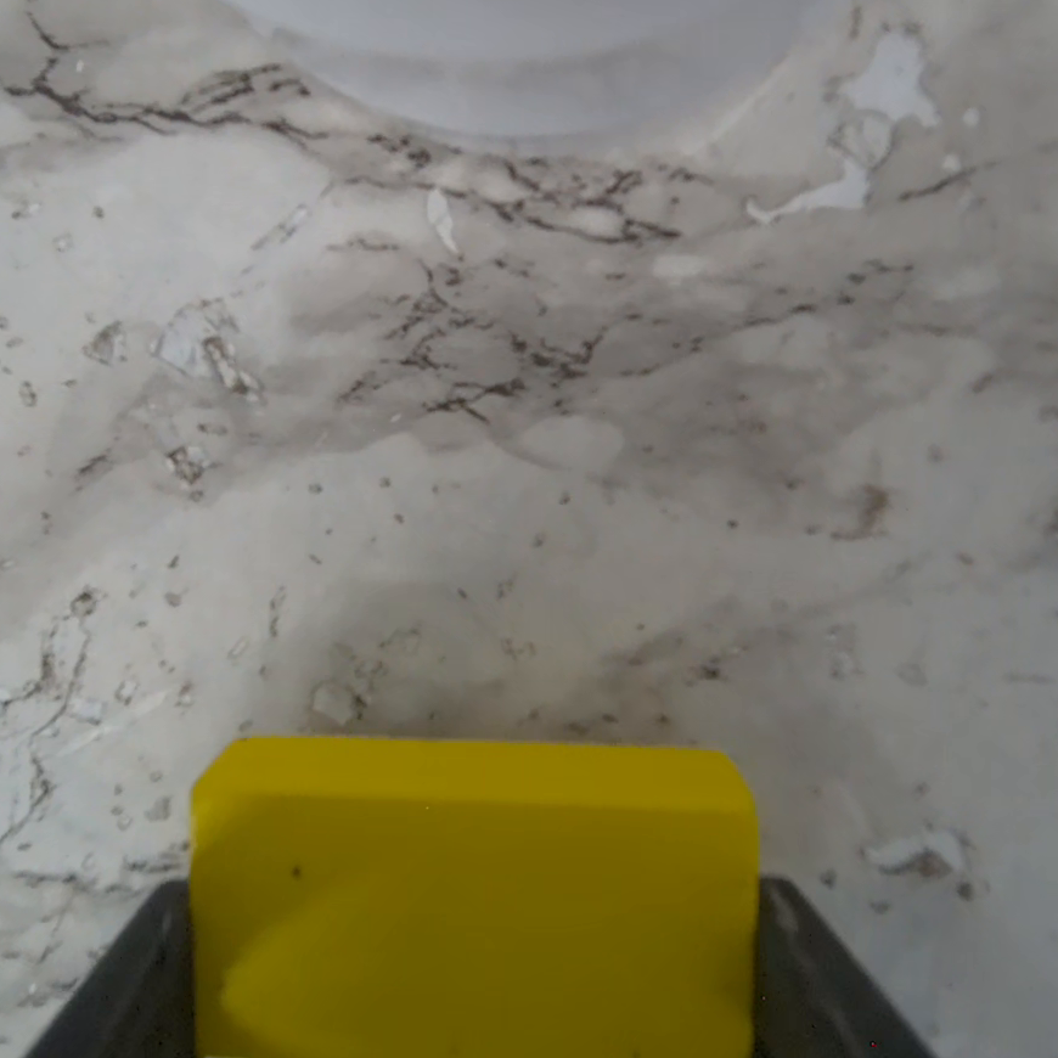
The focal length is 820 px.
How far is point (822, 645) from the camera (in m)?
0.104
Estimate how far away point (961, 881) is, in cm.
9.9
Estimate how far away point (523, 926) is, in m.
0.086
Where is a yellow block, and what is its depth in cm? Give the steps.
Location: (483, 913)
Edge pixels: (191, 899), (754, 923)
Size in the image = √((754 - 191)² + (923 - 899)²) = 564 px
True size ≈ 5.9 cm
Distance = focal length × true size / size in the image = 820 × 5.9 / 564 = 8.6 cm
